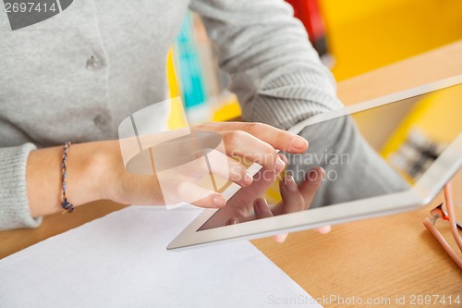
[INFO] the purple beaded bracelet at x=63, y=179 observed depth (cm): 57
